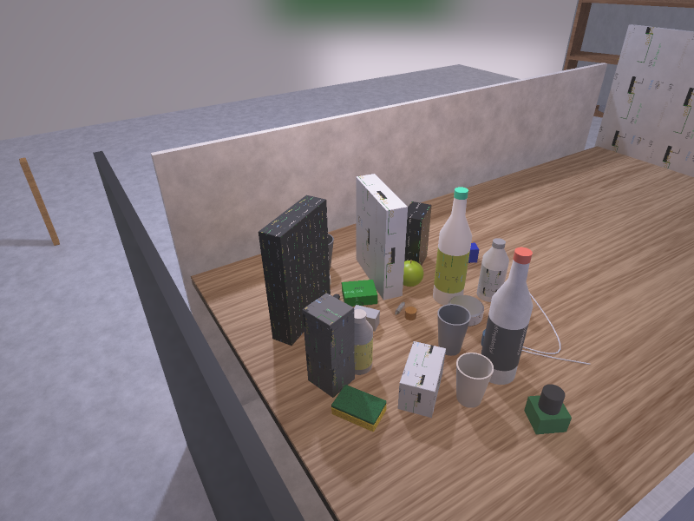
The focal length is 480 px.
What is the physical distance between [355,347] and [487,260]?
1.363 feet

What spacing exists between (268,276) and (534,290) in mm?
702

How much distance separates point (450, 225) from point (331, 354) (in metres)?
0.422

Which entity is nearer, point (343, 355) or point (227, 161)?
point (343, 355)

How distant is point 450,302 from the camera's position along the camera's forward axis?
3.785ft

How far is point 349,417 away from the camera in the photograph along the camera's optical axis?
90.2cm

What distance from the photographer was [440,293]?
3.900ft

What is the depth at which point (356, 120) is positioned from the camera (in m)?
1.454

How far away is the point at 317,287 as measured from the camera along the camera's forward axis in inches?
44.49

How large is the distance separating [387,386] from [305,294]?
0.274m

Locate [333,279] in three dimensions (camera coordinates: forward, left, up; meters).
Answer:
(1.301, 0.037, -0.051)

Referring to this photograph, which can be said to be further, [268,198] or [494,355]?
[268,198]

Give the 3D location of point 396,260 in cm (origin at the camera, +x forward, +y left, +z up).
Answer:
(116.4, -12.2, 0.1)

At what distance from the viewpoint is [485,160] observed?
6.098 ft

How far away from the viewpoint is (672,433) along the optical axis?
34.62 inches

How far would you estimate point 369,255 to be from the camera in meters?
1.260

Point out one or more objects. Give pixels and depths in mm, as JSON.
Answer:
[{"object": "sponge", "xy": [359, 407], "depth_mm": 906}, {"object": "cylinder", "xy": [551, 399], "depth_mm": 850}, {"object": "bottle", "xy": [453, 252], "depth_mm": 1110}]

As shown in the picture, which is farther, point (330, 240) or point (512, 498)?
point (330, 240)
